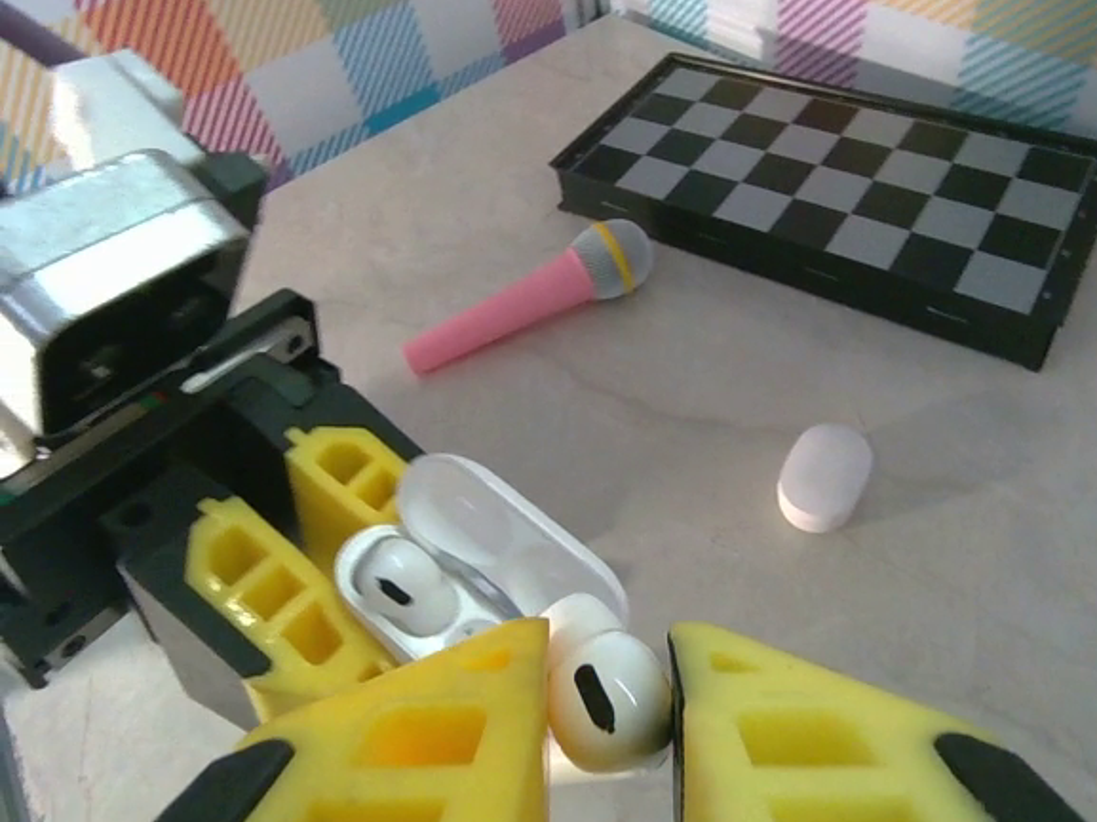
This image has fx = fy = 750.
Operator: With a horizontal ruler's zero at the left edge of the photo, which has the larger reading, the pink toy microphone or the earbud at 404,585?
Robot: The pink toy microphone.
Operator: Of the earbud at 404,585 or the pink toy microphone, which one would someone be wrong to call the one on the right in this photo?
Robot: The earbud.
